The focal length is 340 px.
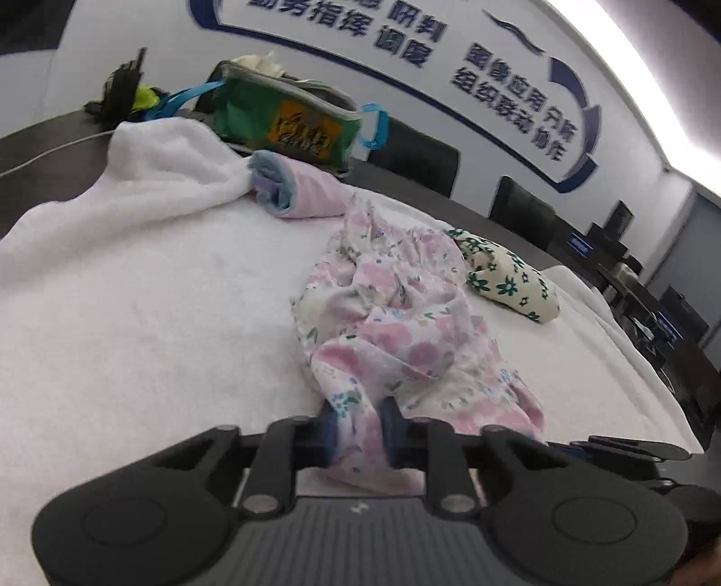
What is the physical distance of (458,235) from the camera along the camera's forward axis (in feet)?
1.401

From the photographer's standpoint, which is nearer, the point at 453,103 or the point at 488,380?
the point at 488,380

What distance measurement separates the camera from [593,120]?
219.6 centimetres

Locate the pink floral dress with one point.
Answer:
(396,324)

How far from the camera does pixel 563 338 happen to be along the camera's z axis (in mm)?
440

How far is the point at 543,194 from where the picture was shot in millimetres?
2720

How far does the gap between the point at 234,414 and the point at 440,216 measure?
2.199 feet

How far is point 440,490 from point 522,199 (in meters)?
1.850

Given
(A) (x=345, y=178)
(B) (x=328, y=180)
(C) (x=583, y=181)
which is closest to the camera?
(B) (x=328, y=180)

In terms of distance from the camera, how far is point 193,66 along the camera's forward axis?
1582 mm

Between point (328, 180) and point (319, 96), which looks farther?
point (319, 96)

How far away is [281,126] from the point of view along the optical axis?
0.501 metres

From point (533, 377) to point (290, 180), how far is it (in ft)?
1.037

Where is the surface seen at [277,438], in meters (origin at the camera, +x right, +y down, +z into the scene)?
(-0.023, 0.032, 0.088)

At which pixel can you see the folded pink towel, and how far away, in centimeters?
(302, 191), 32.3 centimeters

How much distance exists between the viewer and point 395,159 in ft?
4.850

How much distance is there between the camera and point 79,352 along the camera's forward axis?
12.1 centimetres

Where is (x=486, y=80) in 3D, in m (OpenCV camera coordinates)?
(1.004, -1.942, 1.981)

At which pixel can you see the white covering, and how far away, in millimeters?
(135, 315), 156 millimeters

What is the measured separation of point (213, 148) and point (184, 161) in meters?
0.070
